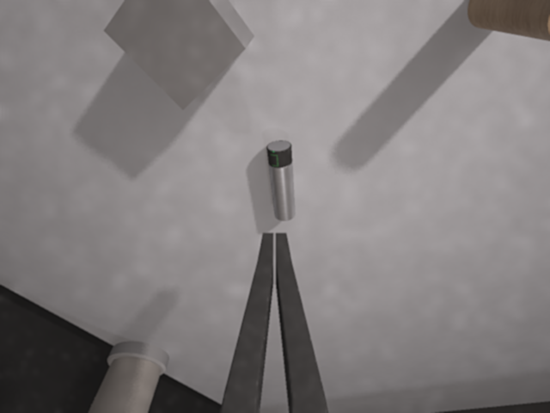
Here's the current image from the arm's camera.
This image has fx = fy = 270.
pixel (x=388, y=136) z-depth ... 196 mm.
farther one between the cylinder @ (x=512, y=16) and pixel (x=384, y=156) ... Pixel (x=384, y=156).
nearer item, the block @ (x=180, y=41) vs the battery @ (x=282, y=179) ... The block.
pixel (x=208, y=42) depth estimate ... 123 mm.
